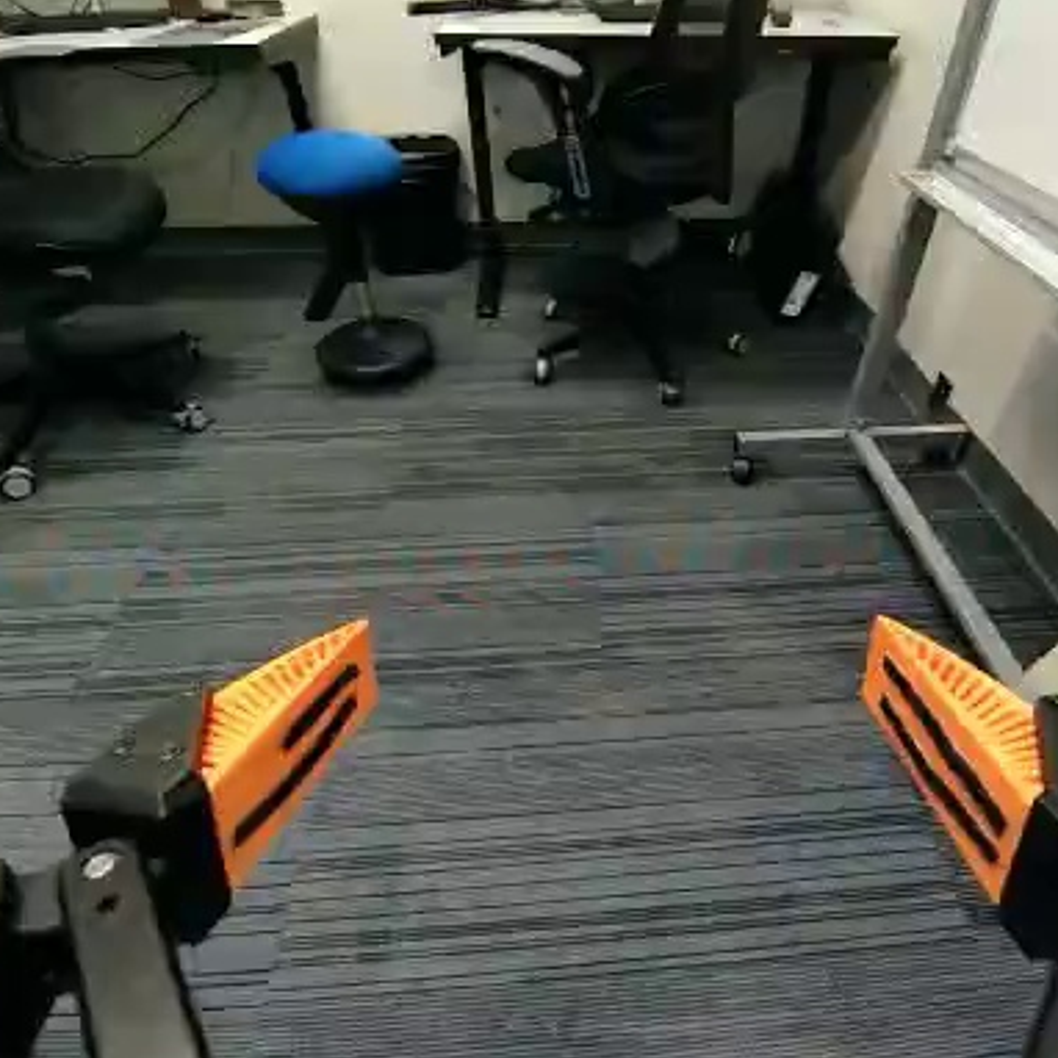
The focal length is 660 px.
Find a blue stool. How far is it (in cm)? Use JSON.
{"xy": [336, 175], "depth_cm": 144.5}
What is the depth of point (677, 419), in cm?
172.9
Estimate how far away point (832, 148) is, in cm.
222.0
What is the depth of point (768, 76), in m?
2.203
